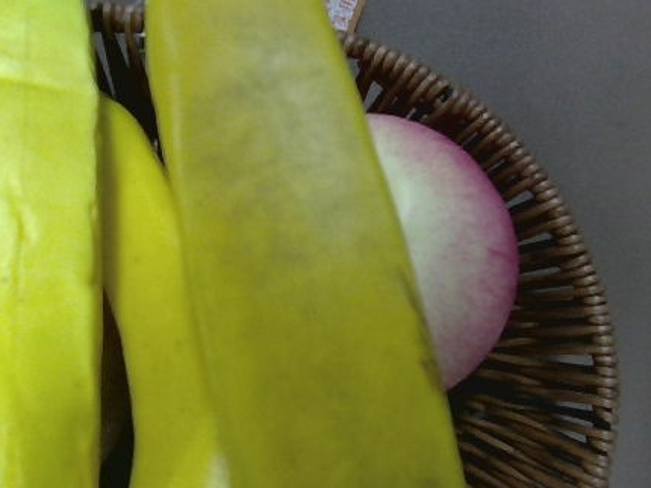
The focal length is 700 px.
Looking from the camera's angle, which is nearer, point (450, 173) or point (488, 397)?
point (450, 173)

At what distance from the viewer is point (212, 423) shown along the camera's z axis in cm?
15.1

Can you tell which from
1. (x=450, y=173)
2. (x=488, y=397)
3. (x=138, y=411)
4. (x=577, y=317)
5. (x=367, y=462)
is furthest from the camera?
(x=488, y=397)

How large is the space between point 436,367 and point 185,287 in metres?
0.061

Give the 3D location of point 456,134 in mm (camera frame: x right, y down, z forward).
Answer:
(40, -33, 214)

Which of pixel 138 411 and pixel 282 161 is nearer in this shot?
pixel 282 161

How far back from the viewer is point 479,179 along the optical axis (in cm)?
18.7

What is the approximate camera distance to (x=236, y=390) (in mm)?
131

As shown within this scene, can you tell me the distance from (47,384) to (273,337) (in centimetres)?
5.2

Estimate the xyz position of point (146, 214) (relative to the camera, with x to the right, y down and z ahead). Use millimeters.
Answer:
(-42, -7, 164)

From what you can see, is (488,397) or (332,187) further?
(488,397)

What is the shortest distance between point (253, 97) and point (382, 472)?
0.238 feet

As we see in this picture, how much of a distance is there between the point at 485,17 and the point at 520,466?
15.5cm

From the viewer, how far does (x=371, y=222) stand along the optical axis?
131 millimetres

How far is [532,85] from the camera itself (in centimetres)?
25.2

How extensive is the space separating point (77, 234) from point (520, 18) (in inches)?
6.93

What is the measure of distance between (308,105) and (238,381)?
5.4 centimetres

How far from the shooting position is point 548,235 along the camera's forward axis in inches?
8.50

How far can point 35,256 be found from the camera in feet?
0.476

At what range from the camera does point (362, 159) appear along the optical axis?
13.4cm

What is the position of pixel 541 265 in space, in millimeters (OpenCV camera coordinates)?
(66, 7, 216)

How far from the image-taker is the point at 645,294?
252 mm

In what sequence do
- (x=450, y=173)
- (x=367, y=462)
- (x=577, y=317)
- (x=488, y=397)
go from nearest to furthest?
(x=367, y=462), (x=450, y=173), (x=577, y=317), (x=488, y=397)
